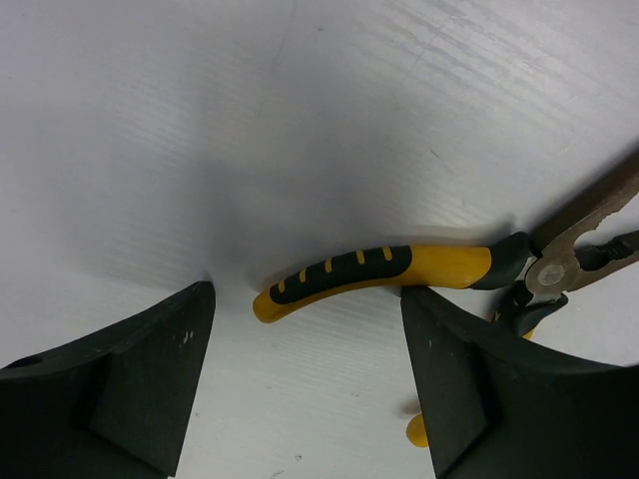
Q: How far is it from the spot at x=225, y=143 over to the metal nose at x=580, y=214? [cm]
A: They're about 11.1 cm apart.
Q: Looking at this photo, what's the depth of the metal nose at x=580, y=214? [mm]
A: 119 mm or so.
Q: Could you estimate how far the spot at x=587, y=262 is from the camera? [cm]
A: About 13.1 cm.
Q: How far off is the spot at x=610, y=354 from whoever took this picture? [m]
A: 0.163 m.
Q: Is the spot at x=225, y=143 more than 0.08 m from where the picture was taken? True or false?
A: True.
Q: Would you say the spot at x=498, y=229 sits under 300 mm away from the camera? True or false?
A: True.
